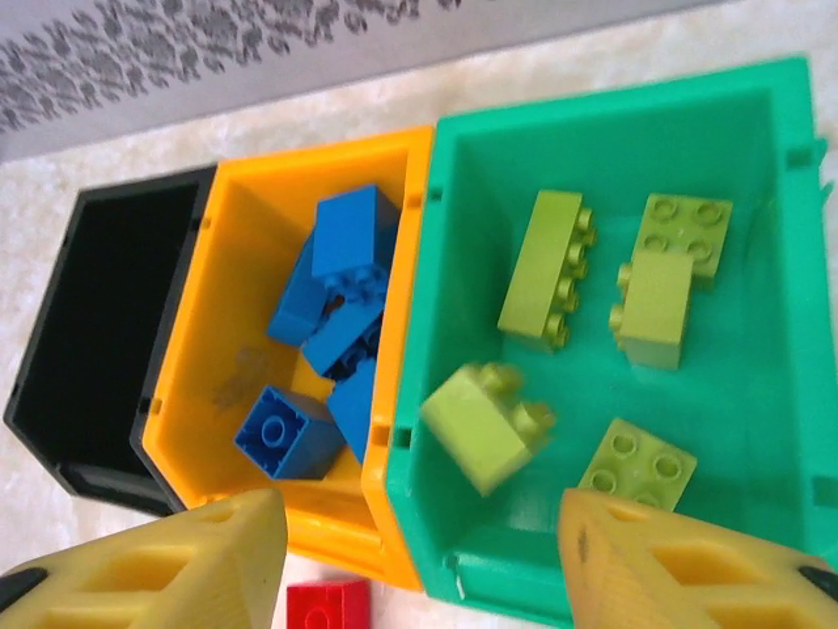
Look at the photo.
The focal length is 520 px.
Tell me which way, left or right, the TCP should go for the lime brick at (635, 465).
Right
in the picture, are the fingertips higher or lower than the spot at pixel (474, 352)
Lower
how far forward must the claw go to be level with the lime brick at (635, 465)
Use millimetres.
77mm
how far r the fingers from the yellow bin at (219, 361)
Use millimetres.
183mm
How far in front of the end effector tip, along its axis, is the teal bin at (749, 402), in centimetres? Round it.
9cm
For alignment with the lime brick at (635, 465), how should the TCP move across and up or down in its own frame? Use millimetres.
79mm to the right, 57mm down
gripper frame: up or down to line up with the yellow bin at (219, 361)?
Down
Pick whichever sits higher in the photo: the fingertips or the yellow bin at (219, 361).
The yellow bin at (219, 361)
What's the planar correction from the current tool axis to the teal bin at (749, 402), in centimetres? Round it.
12cm to the right, 4cm down
